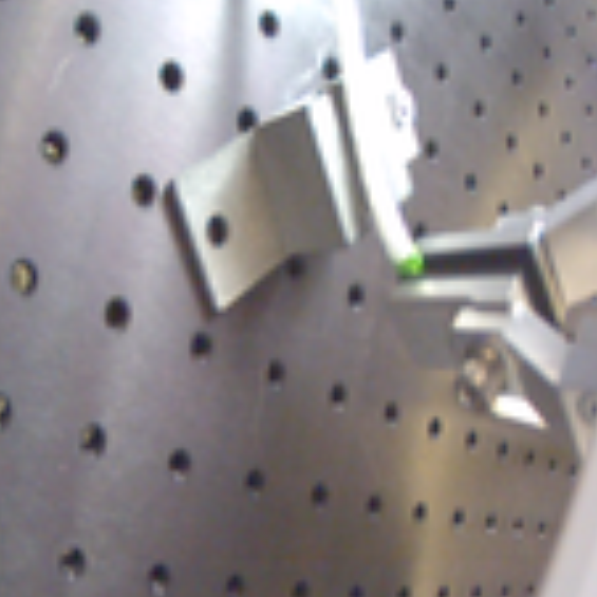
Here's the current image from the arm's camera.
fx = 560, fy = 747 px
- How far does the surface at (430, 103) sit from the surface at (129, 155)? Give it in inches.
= 4.6
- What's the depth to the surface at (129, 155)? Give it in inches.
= 5.4
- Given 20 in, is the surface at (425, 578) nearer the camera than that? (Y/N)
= Y.
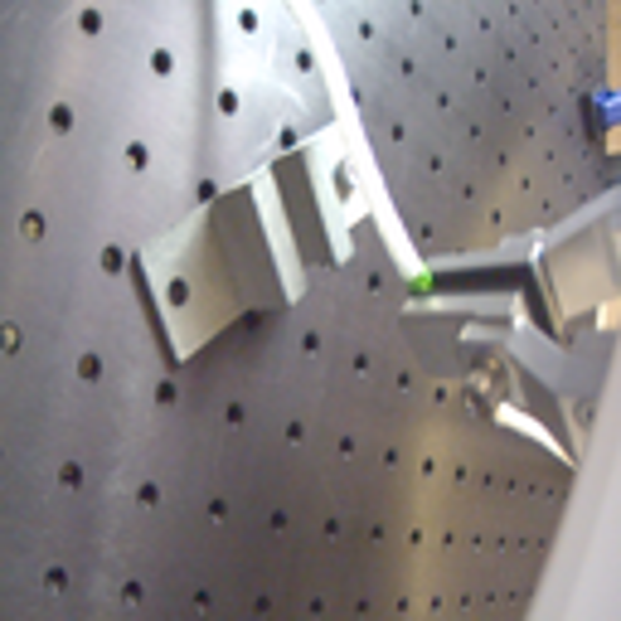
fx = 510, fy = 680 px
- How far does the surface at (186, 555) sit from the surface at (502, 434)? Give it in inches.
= 6.9
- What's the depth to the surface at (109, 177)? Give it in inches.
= 5.5
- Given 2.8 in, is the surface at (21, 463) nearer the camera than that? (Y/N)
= N.
